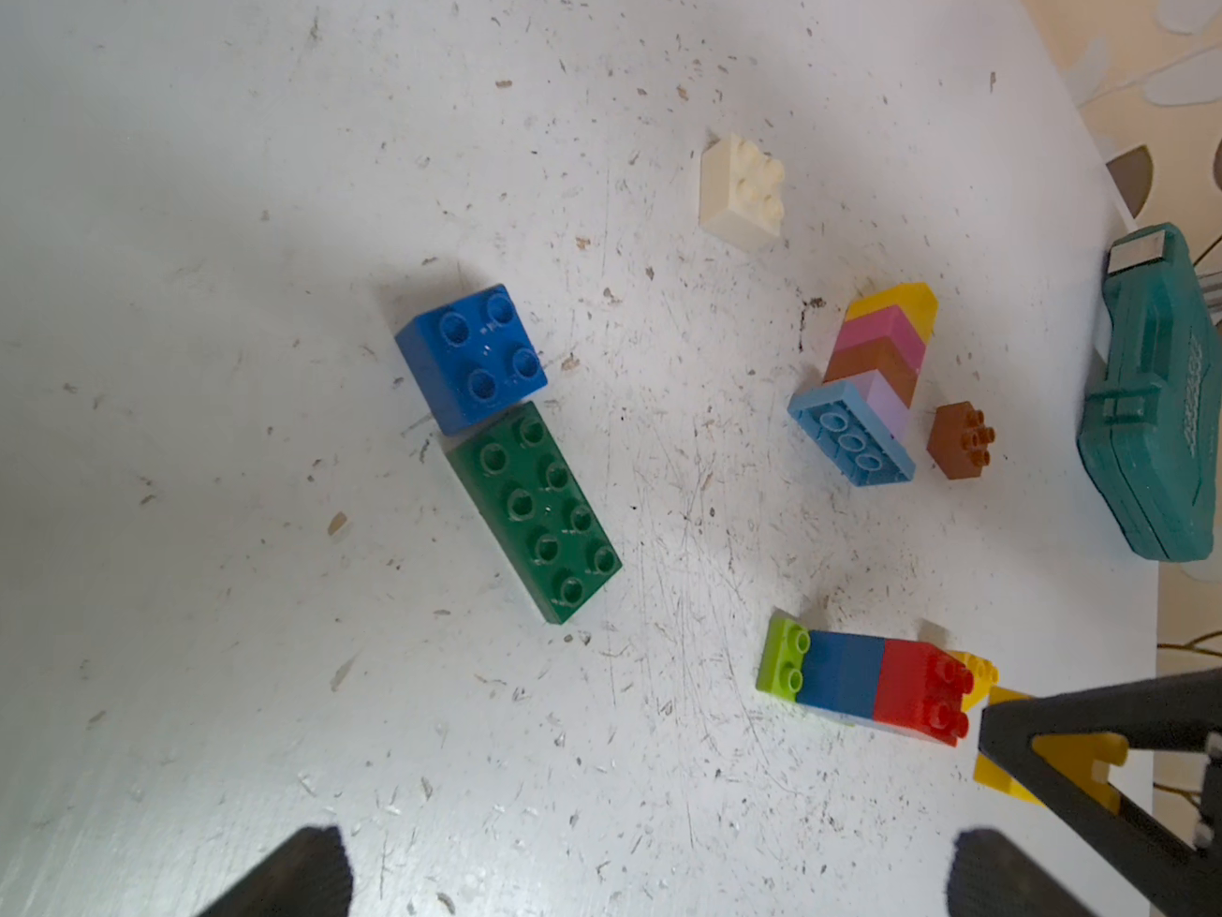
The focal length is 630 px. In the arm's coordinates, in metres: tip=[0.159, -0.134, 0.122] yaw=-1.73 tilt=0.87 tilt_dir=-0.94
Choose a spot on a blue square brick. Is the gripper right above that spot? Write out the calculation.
Blue square brick: pixel (473, 354)
Spot straight below the gripper: (399, 724)
Offset right in the picture ≈ 0.011 m
Offset up in the picture ≈ 0.101 m
Picture right, in the arm's axes = (cos(yaw), sin(yaw)) = (cos(-1.73), sin(-1.73)) = (-0.159, -0.987)
Picture up, in the arm's axes = (-sin(yaw), cos(yaw)) = (0.987, -0.159)
Move = offset right * picture right + offset up * picture up = 0.011 * (-0.159, -0.987) + 0.101 * (0.987, -0.159) = (0.098, -0.027) m
Goal = tip + move = (0.159, -0.134) + (0.098, -0.027) = (0.257, -0.161) m
Distance to move = sqrt(0.098^2 + (-0.027)^2) = 0.102 m
Lined up (within 0.02 m)? 0.102 >= 0.02, so no
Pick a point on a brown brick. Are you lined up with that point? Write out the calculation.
Brown brick: pixel (960, 443)
Spot straight below the gripper: (399, 724)
Offset right in the picture ≈ 0.308 m
Offset up in the picture ≈ 0.112 m
Picture right, in the arm's axes = (cos(yaw), sin(yaw)) = (cos(-1.73), sin(-1.73)) = (-0.159, -0.987)
Picture up, in the arm's axes = (-sin(yaw), cos(yaw)) = (0.987, -0.159)
Move = offset right * picture right + offset up * picture up = 0.308 * (-0.159, -0.987) + 0.112 * (0.987, -0.159) = (0.062, -0.322) m
Goal = tip + move = (0.159, -0.134) + (0.062, -0.322) = (0.221, -0.456) m
Distance to move = sqrt(0.062^2 + (-0.322)^2) = 0.328 m
Lined up (within 0.02 m)? 0.328 >= 0.02, so no
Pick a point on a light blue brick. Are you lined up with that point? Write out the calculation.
Light blue brick: pixel (854, 436)
Spot straight below the gripper: (399, 724)
Offset right in the picture ≈ 0.196 m
Offset up in the picture ≈ 0.101 m
Picture right, in the arm's axes = (cos(yaw), sin(yaw)) = (cos(-1.73), sin(-1.73)) = (-0.159, -0.987)
Picture up, in the arm's axes = (-sin(yaw), cos(yaw)) = (0.987, -0.159)
Move = offset right * picture right + offset up * picture up = 0.196 * (-0.159, -0.987) + 0.101 * (0.987, -0.159) = (0.069, -0.210) m
Goal = tip + move = (0.159, -0.134) + (0.069, -0.210) = (0.228, -0.344) m
Distance to move = sqrt(0.069^2 + (-0.210)^2) = 0.221 m
Lined up (within 0.02 m)? 0.221 >= 0.02, so no
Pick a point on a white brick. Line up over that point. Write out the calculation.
White brick: pixel (743, 190)
Spot straight below the gripper: (399, 724)
Offset right in the picture ≈ 0.122 m
Offset up in the picture ≈ 0.188 m
Picture right, in the arm's axes = (cos(yaw), sin(yaw)) = (cos(-1.73), sin(-1.73)) = (-0.159, -0.987)
Picture up, in the arm's axes = (-sin(yaw), cos(yaw)) = (0.987, -0.159)
Move = offset right * picture right + offset up * picture up = 0.122 * (-0.159, -0.987) + 0.188 * (0.987, -0.159) = (0.166, -0.150) m
Goal = tip + move = (0.159, -0.134) + (0.166, -0.150) = (0.325, -0.284) m
Distance to move = sqrt(0.166^2 + (-0.150)^2) = 0.224 m
Already lined up (within 0.02 m)? 0.224 >= 0.02, so no
